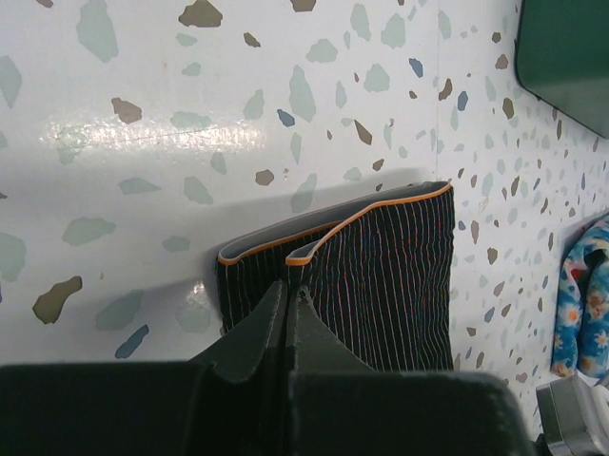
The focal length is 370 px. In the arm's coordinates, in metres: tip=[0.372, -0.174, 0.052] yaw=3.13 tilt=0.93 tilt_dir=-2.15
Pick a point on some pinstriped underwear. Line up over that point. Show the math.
Pinstriped underwear: pixel (371, 256)
Where the gripper would land: (256, 278)
Error right in the image ≈ 0.076 m
Error up in the image ≈ 0.002 m
Image right, in the arm's axes = (cos(yaw), sin(yaw)) = (cos(3.13), sin(3.13)) = (-1.000, 0.012)
Image up, in the arm's axes = (-sin(yaw), cos(yaw)) = (-0.012, -1.000)
Move = error right × image right + error up × image up = 0.076 × (-1.000, 0.012) + 0.002 × (-0.012, -1.000) = (-0.076, -0.001) m
Target = tip + move = (0.372, -0.174) + (-0.076, -0.001) = (0.296, -0.175) m
Length of the move = √((-0.076)² + (-0.001)²) = 0.076 m
Already lined up (within 0.02 m)? 0.076 ≥ 0.02, so no
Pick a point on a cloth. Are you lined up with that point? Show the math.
Cloth: pixel (582, 306)
Where the gripper would land: (256, 278)
Error right in the image ≈ 0.429 m
Error up in the image ≈ -0.092 m
Image right, in the arm's axes = (cos(yaw), sin(yaw)) = (cos(3.13), sin(3.13)) = (-1.000, 0.012)
Image up, in the arm's axes = (-sin(yaw), cos(yaw)) = (-0.012, -1.000)
Move = error right × image right + error up × image up = 0.429 × (-1.000, 0.012) + (-0.092) × (-0.012, -1.000) = (-0.428, 0.097) m
Target = tip + move = (0.372, -0.174) + (-0.428, 0.097) = (-0.056, -0.077) m
Length of the move = √((-0.428)² + 0.097²) = 0.439 m
Lined up (within 0.02 m)? 0.439 ≥ 0.02, so no
